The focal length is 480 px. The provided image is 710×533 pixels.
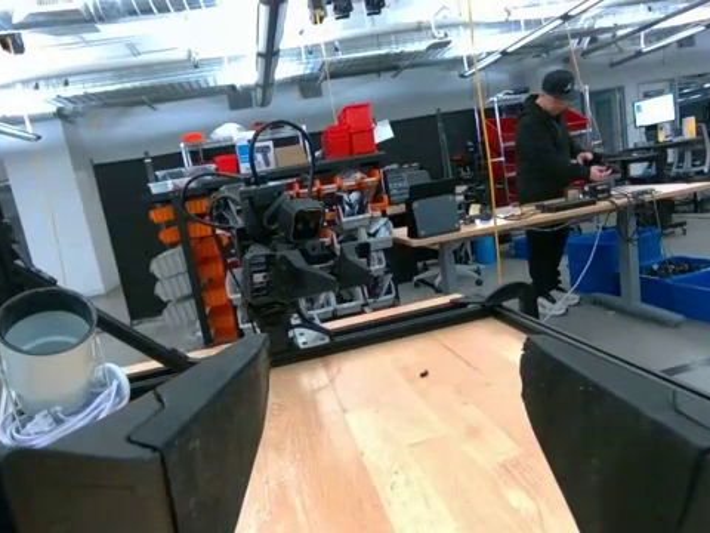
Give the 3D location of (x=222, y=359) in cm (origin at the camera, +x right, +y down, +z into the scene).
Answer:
(-2.5, 1.7, 8.9)

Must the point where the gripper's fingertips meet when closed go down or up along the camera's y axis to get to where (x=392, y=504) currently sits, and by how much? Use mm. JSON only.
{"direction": "down", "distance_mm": 177}

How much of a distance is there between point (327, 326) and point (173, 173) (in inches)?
85.32

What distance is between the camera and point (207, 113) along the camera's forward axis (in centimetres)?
512.8

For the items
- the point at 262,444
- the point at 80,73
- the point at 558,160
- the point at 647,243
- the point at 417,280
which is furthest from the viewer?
the point at 80,73

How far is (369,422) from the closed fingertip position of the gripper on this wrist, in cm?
45.4

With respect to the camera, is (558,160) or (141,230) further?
(141,230)

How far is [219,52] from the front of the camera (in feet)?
15.297

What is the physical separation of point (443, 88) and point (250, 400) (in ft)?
18.584

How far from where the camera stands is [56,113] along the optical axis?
4803 millimetres

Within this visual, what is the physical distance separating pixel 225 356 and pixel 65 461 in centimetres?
5.0

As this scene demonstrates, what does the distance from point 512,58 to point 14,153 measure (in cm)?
537.0

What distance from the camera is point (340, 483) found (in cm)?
43.4

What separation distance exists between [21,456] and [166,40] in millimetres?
4988

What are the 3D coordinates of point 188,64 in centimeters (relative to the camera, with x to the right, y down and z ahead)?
(-165.4, -200.4, 471.9)

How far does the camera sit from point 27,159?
476.2 cm

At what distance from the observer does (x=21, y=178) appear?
4.776 metres

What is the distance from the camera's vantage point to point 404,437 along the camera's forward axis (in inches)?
19.40

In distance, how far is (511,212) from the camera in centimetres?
266.9

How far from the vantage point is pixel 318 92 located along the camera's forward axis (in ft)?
16.986

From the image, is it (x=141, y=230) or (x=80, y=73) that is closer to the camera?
(x=141, y=230)

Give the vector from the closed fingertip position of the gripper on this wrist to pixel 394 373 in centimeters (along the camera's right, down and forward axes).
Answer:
(4.4, 12.6, 54.2)

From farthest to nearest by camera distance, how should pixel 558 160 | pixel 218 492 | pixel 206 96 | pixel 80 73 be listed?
1. pixel 206 96
2. pixel 80 73
3. pixel 558 160
4. pixel 218 492

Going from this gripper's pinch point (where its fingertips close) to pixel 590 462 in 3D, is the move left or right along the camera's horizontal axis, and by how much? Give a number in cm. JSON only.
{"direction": "right", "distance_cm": 3.1}

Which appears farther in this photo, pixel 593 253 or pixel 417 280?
pixel 417 280

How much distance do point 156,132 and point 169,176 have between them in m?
2.774

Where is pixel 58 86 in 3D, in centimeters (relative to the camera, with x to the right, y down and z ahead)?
(-291.3, -176.4, 462.2)
